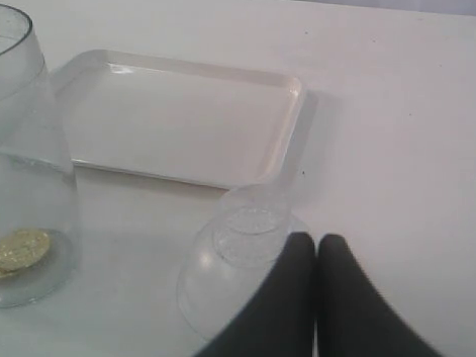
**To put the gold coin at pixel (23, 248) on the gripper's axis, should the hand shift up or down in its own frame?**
down

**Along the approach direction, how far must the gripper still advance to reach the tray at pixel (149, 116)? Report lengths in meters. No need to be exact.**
0.34

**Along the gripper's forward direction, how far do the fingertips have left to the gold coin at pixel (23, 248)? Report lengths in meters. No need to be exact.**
0.15

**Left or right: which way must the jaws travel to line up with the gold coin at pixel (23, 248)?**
left

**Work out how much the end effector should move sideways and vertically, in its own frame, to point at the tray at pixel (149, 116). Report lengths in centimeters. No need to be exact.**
left: 15 / down: 6

